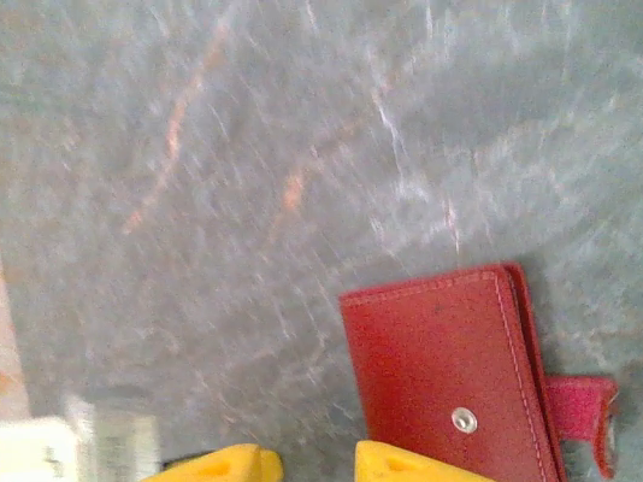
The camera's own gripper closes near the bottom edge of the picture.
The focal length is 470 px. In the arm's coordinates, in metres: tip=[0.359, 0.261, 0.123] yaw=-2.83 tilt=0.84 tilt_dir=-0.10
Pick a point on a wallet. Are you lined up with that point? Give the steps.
Wallet: pixel (456, 391)
Spot straight below the gripper: (501, 361)
Gap right in the image ≈ -0.015 m
Gap up in the image ≈ -0.015 m
Image right, in the arm's axes = (cos(yaw), sin(yaw)) = (cos(-2.83), sin(-2.83)) = (-0.952, -0.307)
Image up, in the arm's axes = (-sin(yaw), cos(yaw)) = (0.307, -0.952)
Move = gap right · image right + gap up · image up = -0.015 · (-0.952, -0.307) + (-0.015) · (0.307, -0.952) = (0.010, 0.019) m
New position = tip + move = (0.359, 0.261) + (0.010, 0.019) = (0.369, 0.280) m
Distance to move = √(0.010² + 0.019²) = 0.021 m
Lined up (within 0.02 m)? 0.021 ≥ 0.02, so no
